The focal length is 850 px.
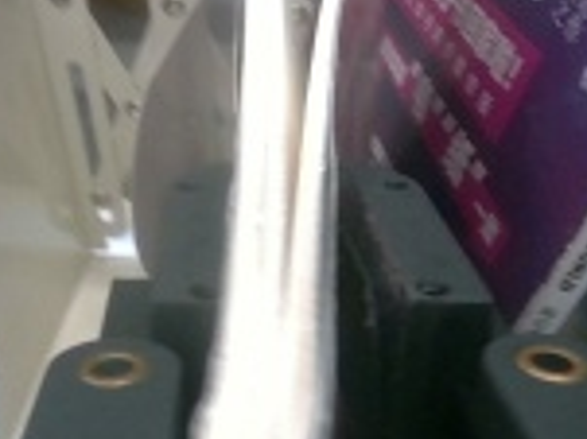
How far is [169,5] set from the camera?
1.082 ft

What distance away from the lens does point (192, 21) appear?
1.045 feet

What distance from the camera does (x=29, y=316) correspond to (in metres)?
0.363

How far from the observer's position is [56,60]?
0.357 metres

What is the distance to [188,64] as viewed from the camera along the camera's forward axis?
31.7cm

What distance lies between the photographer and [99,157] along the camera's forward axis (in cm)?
39.3
